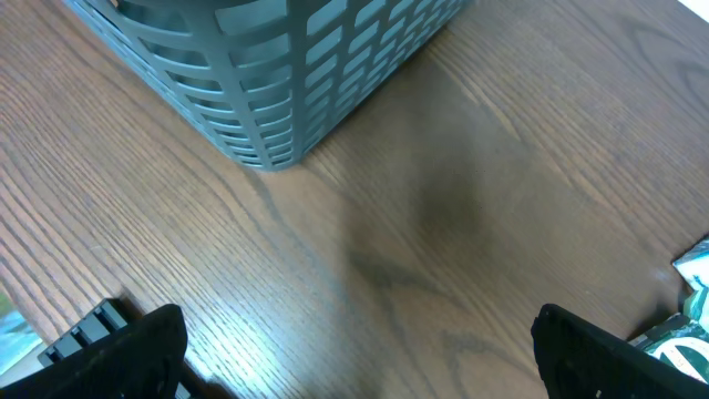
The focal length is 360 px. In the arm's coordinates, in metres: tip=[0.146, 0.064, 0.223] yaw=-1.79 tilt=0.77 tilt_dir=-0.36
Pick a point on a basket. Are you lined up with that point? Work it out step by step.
Basket: pixel (261, 67)
Going straight down, the gripper lands at: (320, 317)
Offset right in the image ≈ -0.036 m
Offset up in the image ≈ 0.107 m
Image right, in the arm's axes = (cos(yaw), sin(yaw)) = (cos(-1.79), sin(-1.79)) = (-0.217, -0.976)
Image up, in the arm's axes = (-sin(yaw), cos(yaw)) = (0.976, -0.217)
Move = offset right · image right + offset up · image up = -0.036 · (-0.217, -0.976) + 0.107 · (0.976, -0.217) = (0.112, 0.012) m
Goal = tip + move = (0.146, 0.064) + (0.112, 0.012) = (0.258, 0.076) m
Distance to move = √(0.112² + 0.012²) = 0.113 m
Lined up (within 0.02 m)? 0.113 ≥ 0.02, so no
